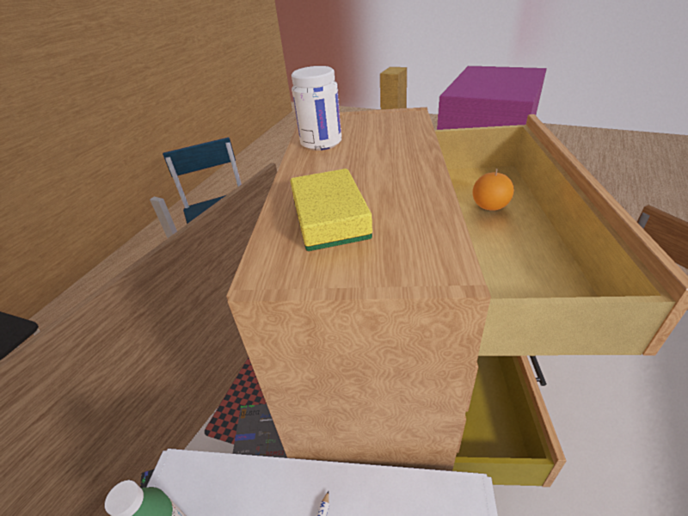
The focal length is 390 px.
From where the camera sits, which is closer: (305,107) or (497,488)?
(305,107)

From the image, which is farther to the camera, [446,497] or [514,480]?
[514,480]

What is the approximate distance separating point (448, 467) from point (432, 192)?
0.382 meters

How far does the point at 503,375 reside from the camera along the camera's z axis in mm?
775

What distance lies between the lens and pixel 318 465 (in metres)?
0.529

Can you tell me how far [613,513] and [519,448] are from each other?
0.223 metres

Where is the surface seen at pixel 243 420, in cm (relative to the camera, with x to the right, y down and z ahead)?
(-22.5, 36.3, 86.6)

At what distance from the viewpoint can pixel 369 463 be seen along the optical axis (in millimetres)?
549

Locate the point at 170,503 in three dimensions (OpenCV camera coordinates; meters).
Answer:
(-0.188, 0.266, 0.419)

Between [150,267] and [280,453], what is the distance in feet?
1.933

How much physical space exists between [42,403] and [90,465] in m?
0.264

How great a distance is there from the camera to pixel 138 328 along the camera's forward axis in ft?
3.427

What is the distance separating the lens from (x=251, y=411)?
2.889 ft

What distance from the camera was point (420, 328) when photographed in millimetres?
360

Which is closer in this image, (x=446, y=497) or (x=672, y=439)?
(x=446, y=497)

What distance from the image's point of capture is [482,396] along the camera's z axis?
744mm

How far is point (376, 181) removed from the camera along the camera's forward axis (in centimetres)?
50.8
